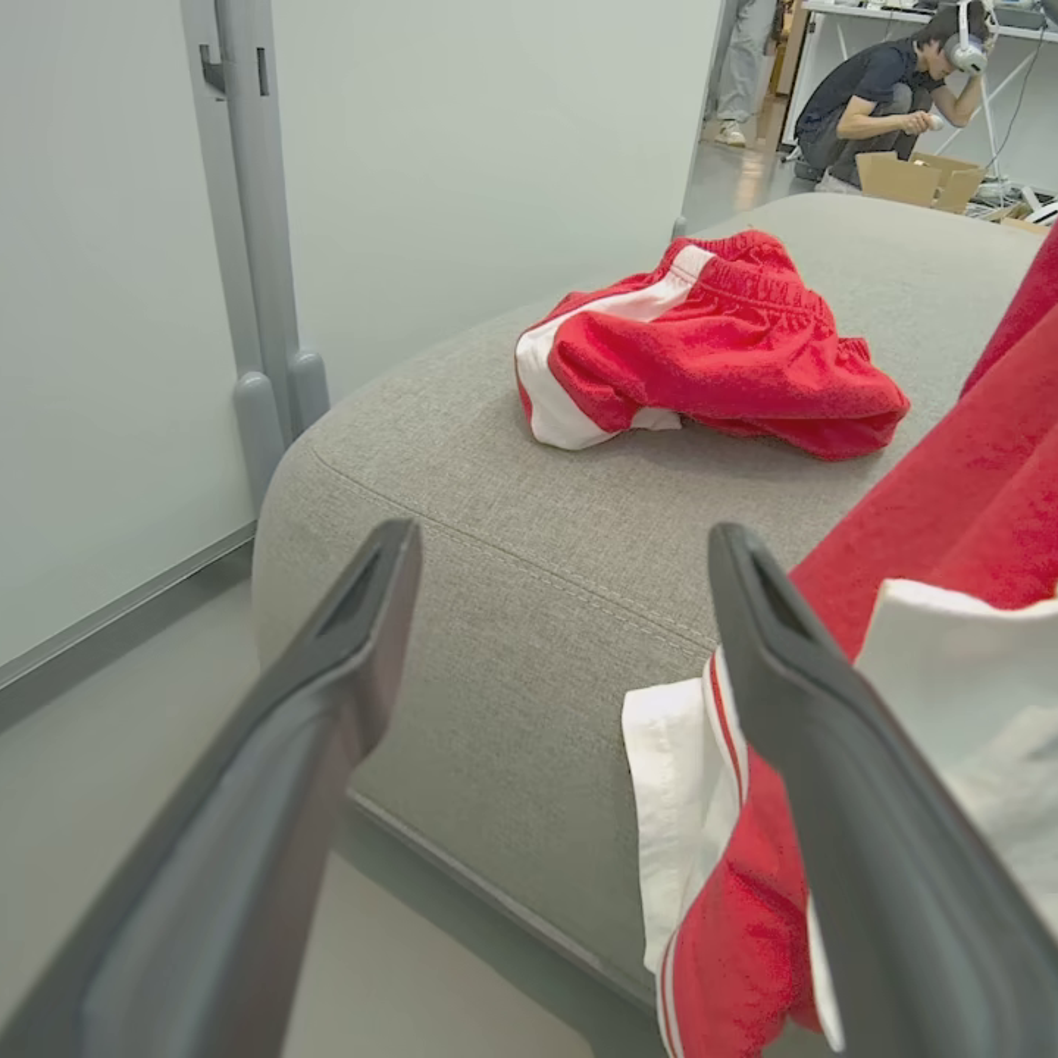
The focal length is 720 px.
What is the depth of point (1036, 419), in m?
0.177
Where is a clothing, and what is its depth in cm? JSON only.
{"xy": [701, 343], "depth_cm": 33.6}
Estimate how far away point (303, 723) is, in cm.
7.2
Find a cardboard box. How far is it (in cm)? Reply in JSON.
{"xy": [930, 181], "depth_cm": 208.2}
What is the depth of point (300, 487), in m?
0.399
